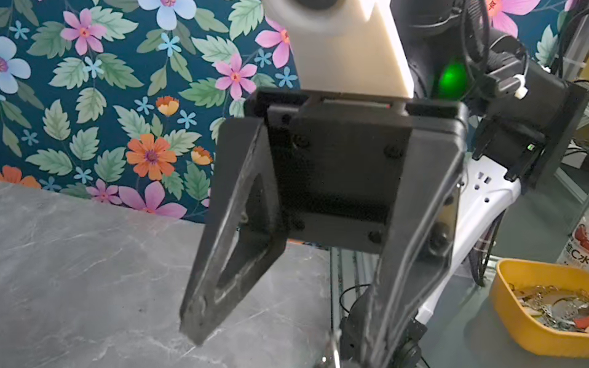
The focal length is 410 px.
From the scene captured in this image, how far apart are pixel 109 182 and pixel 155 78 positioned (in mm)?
220

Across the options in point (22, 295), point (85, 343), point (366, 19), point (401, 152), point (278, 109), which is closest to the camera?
point (366, 19)

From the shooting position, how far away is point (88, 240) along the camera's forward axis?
68.3 cm

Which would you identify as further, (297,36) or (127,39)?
(127,39)

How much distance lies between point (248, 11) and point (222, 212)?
56.0 cm

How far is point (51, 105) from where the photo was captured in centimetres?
75.8

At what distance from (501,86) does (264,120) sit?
17.2cm

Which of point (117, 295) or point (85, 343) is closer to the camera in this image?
point (85, 343)

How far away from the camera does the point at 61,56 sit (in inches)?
28.17

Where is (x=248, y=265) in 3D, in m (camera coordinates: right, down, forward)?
(-0.019, 0.032, 0.181)

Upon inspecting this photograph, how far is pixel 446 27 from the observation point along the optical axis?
0.23 meters

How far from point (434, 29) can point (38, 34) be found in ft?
2.28

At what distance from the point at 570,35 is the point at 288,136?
637 millimetres

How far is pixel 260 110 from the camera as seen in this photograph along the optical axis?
0.19 m

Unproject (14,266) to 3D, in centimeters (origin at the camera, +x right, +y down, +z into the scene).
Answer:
(-37.7, 10.2, 62.1)

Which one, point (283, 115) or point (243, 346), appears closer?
point (283, 115)

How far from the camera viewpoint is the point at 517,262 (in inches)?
29.31

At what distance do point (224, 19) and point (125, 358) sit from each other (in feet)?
1.54

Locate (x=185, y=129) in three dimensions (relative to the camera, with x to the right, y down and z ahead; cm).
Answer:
(-19.1, -9.3, 76.3)

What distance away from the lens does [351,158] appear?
178mm

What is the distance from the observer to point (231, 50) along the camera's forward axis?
688 mm

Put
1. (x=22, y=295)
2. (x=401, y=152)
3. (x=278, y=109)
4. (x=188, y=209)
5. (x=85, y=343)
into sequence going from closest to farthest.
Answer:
(x=401, y=152)
(x=278, y=109)
(x=85, y=343)
(x=22, y=295)
(x=188, y=209)

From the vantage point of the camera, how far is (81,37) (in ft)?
2.29
